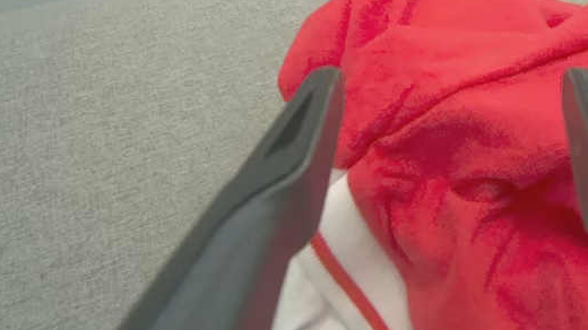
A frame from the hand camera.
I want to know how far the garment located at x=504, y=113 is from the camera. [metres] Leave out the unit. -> 0.115
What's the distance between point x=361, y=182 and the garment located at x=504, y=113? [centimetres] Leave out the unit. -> 4.0
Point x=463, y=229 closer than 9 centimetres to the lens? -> No
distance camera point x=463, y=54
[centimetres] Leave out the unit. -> 12.9
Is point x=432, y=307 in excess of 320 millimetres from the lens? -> No
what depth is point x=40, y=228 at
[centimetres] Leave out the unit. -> 24.3
